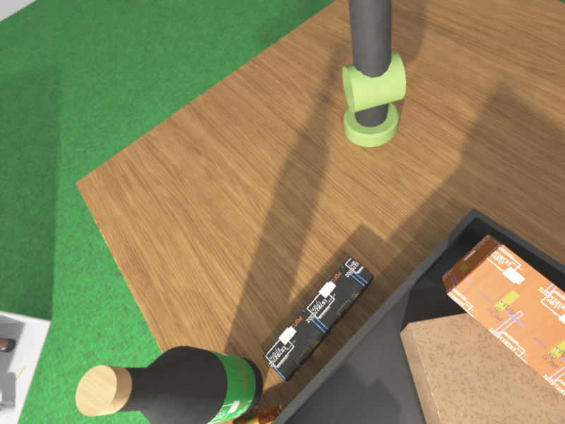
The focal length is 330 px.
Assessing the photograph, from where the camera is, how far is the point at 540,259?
409 mm

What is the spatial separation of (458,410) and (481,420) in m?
0.02

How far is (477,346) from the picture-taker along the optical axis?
1.165 feet

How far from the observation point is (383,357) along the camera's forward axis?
0.46m

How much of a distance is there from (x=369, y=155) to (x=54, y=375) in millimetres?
1668

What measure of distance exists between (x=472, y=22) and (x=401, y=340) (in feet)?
2.30

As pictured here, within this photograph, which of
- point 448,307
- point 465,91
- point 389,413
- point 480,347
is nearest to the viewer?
point 480,347

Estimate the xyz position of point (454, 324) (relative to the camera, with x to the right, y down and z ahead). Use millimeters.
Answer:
(195, 127, 369)

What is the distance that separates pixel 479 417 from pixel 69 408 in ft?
5.35

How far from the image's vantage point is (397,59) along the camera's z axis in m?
0.51

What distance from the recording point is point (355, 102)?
1.741 feet

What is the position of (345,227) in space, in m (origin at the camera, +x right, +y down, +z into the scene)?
(0.107, 0.027, 0.560)

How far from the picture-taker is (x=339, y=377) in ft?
1.49

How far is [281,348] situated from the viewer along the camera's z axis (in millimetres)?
457

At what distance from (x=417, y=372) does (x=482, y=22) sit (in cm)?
74.1

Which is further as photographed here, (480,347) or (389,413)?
(389,413)

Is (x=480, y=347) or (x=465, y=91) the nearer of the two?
(x=480, y=347)

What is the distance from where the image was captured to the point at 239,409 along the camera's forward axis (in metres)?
0.40

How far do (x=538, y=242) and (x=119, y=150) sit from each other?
2.12m

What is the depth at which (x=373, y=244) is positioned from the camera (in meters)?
0.54

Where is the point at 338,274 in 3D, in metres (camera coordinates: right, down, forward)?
(0.084, 0.093, 0.488)

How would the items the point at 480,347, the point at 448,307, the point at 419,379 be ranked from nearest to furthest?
the point at 480,347
the point at 419,379
the point at 448,307

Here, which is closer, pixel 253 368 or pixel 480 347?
pixel 480 347
